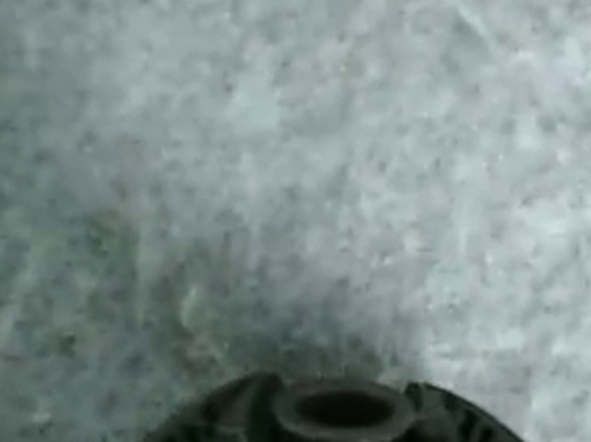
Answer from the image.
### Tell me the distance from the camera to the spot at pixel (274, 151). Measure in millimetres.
137 mm

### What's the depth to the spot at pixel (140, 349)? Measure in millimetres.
134 mm

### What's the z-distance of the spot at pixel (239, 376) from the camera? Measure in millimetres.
132 mm

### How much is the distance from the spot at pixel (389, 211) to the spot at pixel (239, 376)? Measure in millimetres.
31 mm

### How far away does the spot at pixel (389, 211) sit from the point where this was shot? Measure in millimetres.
134 mm

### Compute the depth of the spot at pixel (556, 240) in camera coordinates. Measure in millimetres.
131 mm

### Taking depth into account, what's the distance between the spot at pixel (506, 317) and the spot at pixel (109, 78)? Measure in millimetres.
67 mm

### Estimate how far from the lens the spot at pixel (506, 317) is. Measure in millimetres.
130 mm

